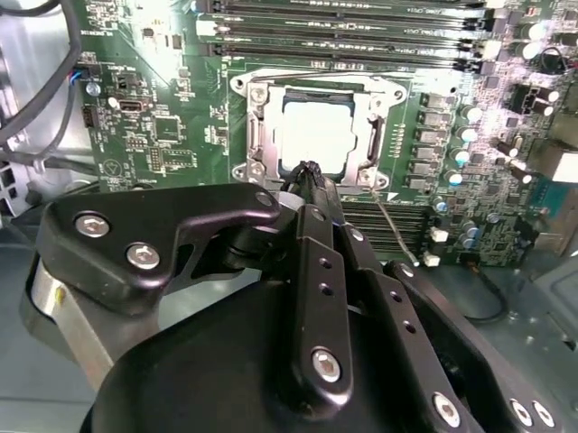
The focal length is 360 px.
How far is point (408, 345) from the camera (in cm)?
7.8
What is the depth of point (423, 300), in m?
0.110
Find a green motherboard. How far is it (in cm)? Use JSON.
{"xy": [416, 99], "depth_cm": 21.4}
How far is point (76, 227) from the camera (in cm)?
7.1
